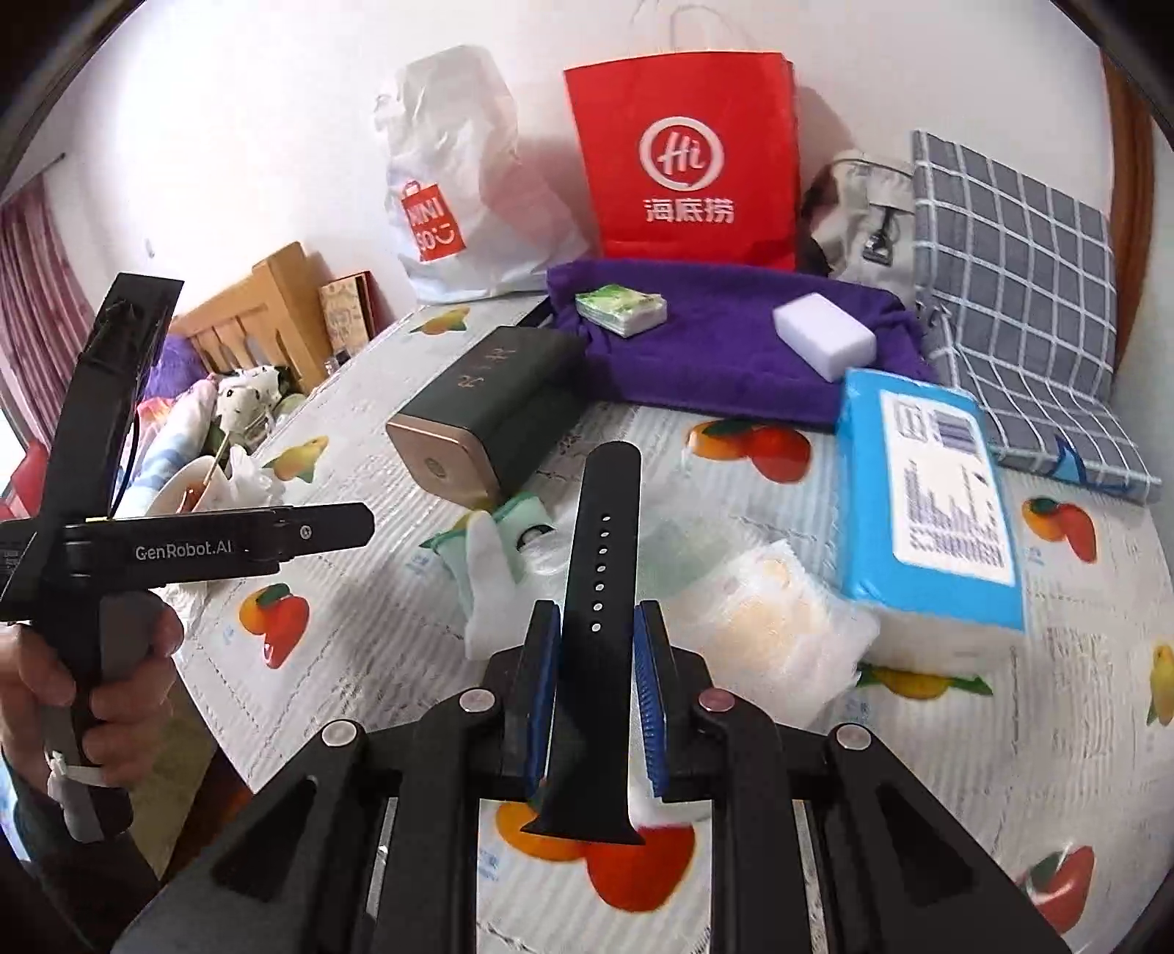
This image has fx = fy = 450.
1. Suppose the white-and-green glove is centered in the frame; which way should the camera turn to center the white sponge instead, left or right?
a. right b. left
a
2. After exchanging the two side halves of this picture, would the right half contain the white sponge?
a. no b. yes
a
